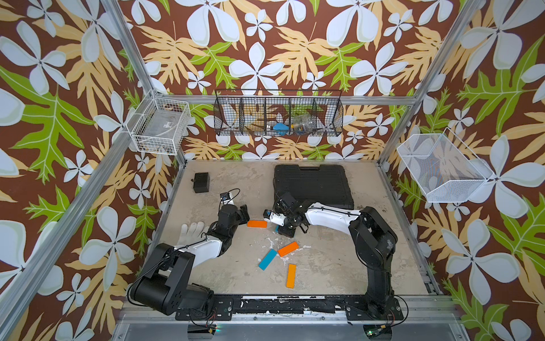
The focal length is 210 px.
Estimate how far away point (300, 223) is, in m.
0.711
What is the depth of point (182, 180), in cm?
116.3
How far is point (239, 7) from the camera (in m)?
0.705
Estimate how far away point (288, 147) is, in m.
1.194
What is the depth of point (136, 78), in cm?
85.8
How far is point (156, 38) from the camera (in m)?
0.780
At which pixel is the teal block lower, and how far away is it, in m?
(266, 260), 0.868 m
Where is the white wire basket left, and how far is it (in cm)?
(158, 126), 86.6 cm
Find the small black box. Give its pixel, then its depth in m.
(201, 180), 1.096 m
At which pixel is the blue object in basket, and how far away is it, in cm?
(282, 129), 95.8 cm
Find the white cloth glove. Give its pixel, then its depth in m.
(194, 231), 0.946 m
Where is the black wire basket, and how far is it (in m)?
(256, 112), 1.000 m
